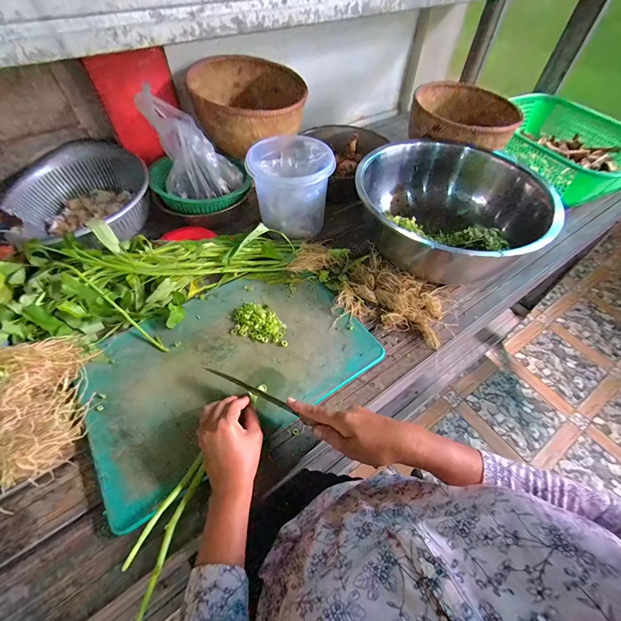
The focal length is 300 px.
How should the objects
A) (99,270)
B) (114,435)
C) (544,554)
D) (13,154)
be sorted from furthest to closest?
(13,154)
(99,270)
(114,435)
(544,554)

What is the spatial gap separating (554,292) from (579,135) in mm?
1112

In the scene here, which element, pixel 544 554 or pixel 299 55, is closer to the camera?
pixel 544 554

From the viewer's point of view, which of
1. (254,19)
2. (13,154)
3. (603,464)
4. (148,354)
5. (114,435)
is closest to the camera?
(254,19)

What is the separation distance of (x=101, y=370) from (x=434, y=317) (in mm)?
577

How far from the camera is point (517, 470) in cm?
33.2

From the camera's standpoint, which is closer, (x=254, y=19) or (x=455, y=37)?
(x=254, y=19)

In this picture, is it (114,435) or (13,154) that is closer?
(114,435)

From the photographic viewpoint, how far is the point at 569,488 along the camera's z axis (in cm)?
31.8

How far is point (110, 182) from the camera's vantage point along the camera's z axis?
29.64 inches

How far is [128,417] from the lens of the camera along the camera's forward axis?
1.464ft

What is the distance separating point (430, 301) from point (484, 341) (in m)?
0.915

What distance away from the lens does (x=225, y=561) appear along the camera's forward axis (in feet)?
1.049

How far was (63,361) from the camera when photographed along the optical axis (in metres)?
0.480

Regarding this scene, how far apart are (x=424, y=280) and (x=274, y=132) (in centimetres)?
45.6

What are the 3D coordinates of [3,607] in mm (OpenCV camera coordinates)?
(-332, 322, 329)

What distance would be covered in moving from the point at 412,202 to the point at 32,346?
0.785 meters

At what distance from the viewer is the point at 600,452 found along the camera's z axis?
1286 mm

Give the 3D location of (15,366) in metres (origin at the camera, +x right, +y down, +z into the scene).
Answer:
(-0.433, 0.083, 0.446)

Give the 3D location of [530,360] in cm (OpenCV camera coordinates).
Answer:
(111.9, 25.4, 154.9)

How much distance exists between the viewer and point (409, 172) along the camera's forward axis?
680 millimetres

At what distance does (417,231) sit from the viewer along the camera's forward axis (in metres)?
0.607

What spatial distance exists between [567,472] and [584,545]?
4.865 ft
